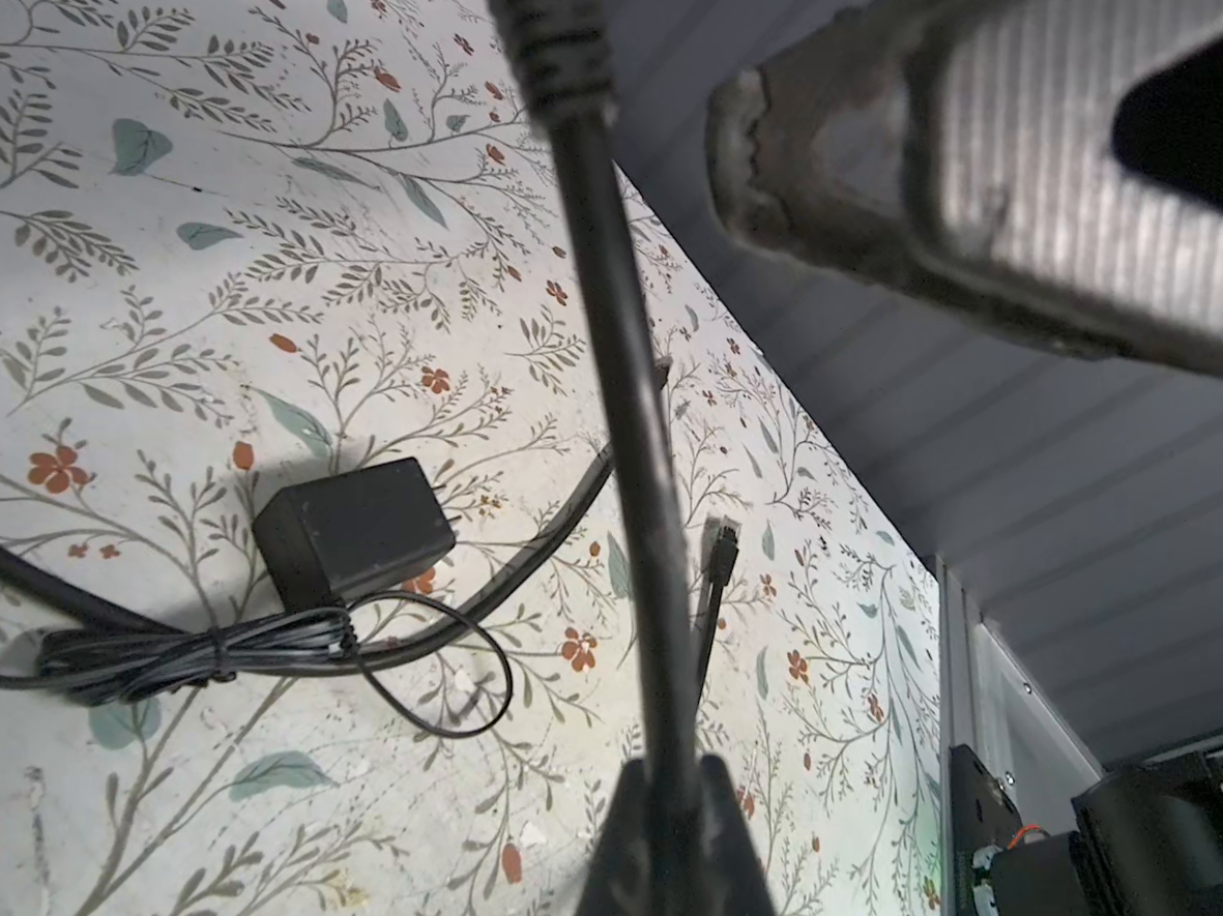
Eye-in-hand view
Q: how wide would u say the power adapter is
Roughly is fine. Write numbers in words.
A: Four centimetres
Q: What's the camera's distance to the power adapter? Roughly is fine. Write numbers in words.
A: Twenty-two centimetres
